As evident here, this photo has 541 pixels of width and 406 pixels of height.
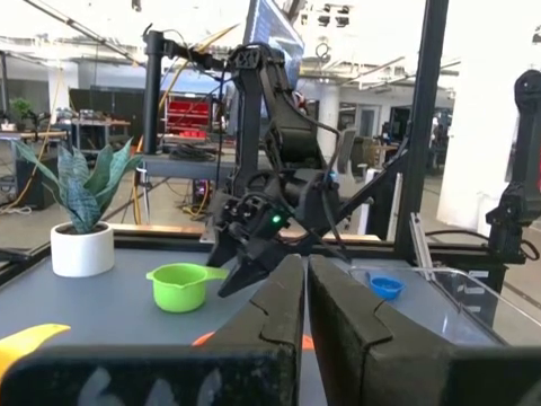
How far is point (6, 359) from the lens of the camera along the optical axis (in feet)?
1.138

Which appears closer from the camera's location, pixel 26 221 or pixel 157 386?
pixel 157 386

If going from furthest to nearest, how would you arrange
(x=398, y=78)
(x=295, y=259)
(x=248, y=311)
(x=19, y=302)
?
(x=398, y=78) > (x=19, y=302) > (x=295, y=259) > (x=248, y=311)

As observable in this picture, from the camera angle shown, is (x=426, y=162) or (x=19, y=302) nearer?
(x=19, y=302)

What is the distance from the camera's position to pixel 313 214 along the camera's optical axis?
48.2 cm

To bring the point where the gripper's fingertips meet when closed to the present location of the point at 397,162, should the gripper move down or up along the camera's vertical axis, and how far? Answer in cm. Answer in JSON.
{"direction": "up", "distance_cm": 10.4}

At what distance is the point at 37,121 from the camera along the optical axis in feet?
14.895

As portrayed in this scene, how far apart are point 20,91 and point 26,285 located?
5358 millimetres

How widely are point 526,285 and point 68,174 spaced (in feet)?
11.657

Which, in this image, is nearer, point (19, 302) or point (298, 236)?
point (19, 302)

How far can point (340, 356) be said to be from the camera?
0.071 m

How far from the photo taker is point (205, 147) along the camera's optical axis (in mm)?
1243

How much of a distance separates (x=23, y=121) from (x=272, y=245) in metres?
5.167

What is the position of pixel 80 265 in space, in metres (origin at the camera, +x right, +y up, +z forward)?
(-0.316, -0.104, 0.603)

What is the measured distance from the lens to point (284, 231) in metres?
0.864

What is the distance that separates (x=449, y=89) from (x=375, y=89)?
2.832 feet

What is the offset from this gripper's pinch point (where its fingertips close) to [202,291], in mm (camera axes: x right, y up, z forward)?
(-110, -108, 419)

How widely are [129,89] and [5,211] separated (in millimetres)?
2074

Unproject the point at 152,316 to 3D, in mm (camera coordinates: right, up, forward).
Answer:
(-160, -154, 494)

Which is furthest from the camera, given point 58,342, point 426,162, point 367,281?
point 426,162

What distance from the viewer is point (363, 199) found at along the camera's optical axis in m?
0.775

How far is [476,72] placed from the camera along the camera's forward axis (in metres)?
3.875

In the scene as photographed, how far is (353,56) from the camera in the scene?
14.914ft

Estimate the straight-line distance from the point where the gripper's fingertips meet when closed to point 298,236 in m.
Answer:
0.739

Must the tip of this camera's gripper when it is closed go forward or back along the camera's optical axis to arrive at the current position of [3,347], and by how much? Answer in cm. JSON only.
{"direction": "forward", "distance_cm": 24.6}

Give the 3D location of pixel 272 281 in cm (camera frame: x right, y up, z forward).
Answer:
(0.0, -1.8, 8.3)

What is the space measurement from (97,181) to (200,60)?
0.809 meters
